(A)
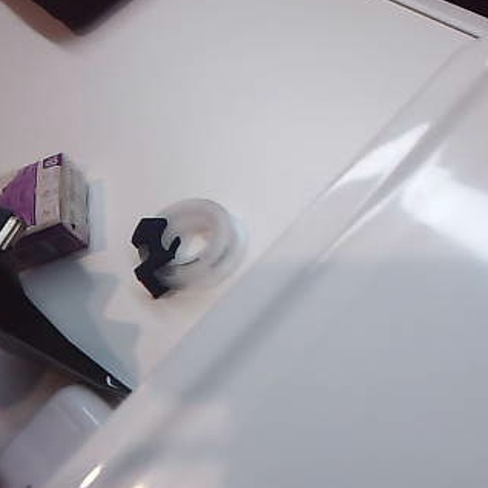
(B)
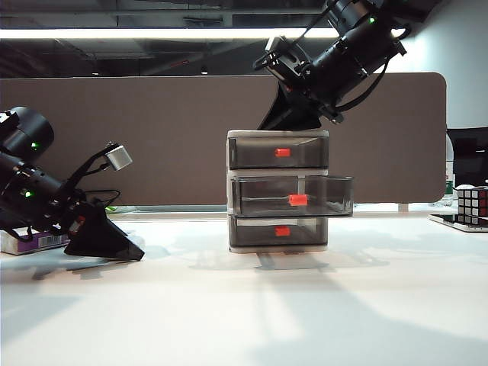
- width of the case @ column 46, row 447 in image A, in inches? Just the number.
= 1.0
